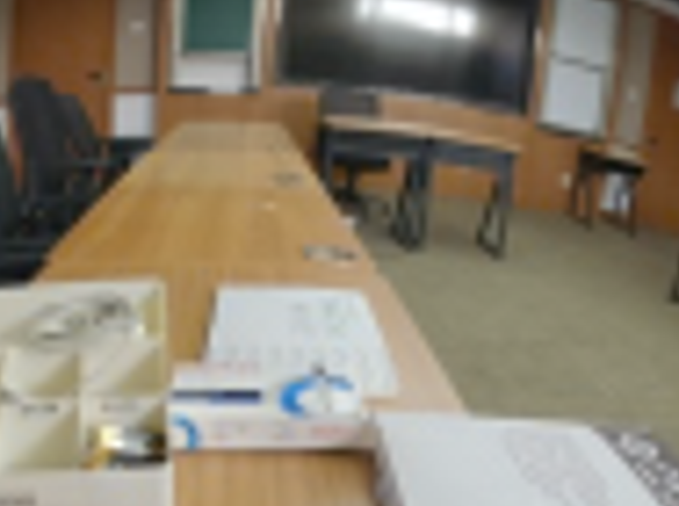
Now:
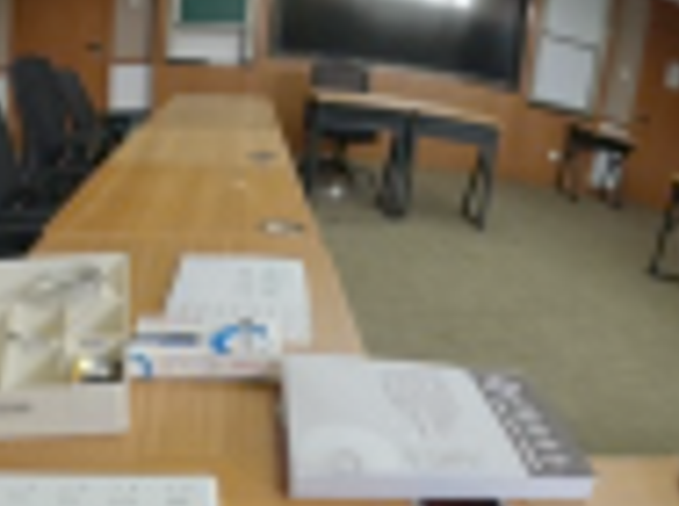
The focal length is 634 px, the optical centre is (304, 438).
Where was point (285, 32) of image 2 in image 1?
[290, 60]
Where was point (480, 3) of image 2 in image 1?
[481, 29]
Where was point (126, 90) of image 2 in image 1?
[128, 120]
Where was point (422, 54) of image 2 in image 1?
[427, 81]
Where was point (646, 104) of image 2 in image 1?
[654, 125]
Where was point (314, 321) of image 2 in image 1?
[396, 368]
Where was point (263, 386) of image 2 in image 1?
[353, 460]
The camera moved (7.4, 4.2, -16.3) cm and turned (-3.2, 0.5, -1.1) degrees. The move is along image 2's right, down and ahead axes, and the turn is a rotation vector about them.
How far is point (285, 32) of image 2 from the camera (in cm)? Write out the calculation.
Match in image 1: (290, 60)
Lens distortion: too large to triangulate
Depth: about 456.4 cm
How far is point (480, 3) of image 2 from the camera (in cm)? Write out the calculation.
Match in image 1: (481, 29)
Lens distortion: too large to triangulate
Depth: about 452.0 cm
